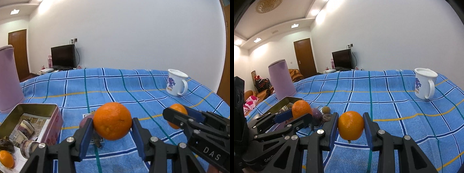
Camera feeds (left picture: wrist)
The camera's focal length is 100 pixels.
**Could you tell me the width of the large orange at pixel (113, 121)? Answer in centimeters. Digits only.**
4.5

